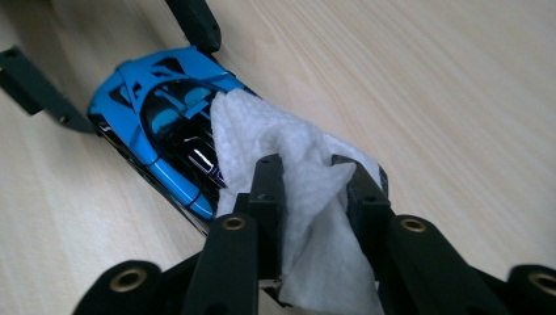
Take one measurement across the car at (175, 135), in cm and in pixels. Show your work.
True span ≈ 6.4 cm
Edges: (140, 172), (233, 74)
Span in pixels = √((233 - 140)² + (172 - 74)²) = 135 px
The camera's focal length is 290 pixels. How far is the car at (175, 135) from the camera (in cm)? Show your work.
Depth = focal length × true span / span in pixels = 290 × 6.4 / 135 = 13.7 cm
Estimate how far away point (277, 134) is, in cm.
10.3
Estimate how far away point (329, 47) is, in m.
0.194
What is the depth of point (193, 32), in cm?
15.6
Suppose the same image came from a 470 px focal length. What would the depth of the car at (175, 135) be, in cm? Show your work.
Depth = focal length × true span / span in pixels = 470 × 6.4 / 135 = 22.3 cm
